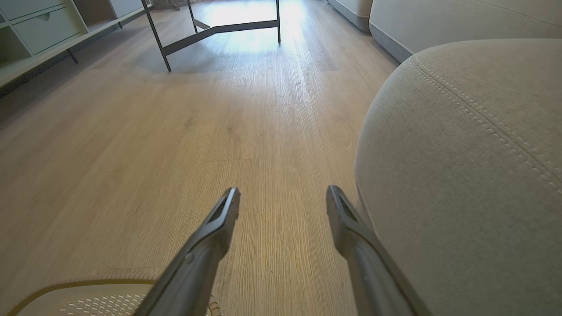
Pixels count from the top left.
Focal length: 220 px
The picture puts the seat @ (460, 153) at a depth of 18.0 cm.
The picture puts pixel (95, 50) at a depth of 159.7 cm.
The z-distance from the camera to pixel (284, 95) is 90.6 cm.
